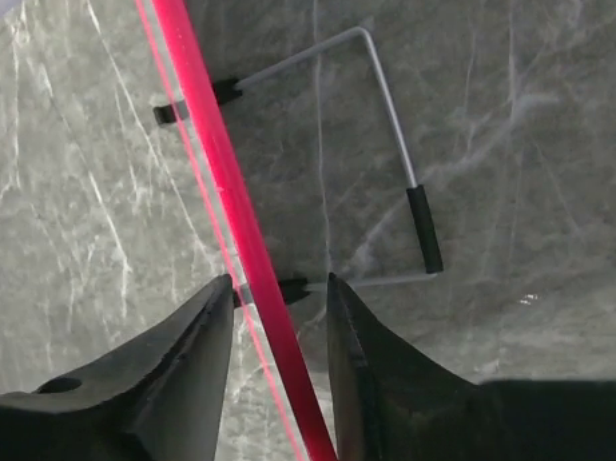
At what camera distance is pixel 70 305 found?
595 mm

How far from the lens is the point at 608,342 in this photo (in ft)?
0.92

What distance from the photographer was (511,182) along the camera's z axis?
11.13 inches

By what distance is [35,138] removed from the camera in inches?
20.75

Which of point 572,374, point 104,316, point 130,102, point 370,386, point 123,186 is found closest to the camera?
point 370,386

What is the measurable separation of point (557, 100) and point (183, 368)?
23.8cm

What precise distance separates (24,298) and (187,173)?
38.0 centimetres

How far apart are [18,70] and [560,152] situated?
49.4 cm

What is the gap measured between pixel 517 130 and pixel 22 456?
0.27m

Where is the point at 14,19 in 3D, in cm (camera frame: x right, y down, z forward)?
(-28.0, -20.1, 48.4)

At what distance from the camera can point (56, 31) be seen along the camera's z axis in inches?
17.87

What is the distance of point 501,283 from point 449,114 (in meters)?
0.10

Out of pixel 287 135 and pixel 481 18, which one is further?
pixel 287 135

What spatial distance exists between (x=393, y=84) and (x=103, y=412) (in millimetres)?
275

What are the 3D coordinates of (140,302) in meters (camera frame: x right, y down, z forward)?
(-0.165, 0.071, 0.513)

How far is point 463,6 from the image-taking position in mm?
267

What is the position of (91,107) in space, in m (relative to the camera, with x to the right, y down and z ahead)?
(-0.194, -0.110, 0.461)

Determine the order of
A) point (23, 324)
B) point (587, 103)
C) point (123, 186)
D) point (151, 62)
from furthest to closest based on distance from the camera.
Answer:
point (23, 324) > point (123, 186) > point (151, 62) > point (587, 103)

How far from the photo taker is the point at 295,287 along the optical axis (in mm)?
393

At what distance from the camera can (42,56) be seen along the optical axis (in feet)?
1.57

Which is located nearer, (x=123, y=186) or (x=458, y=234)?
(x=458, y=234)

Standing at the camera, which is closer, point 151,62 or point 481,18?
point 481,18

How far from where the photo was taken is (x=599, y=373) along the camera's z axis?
28.9 centimetres
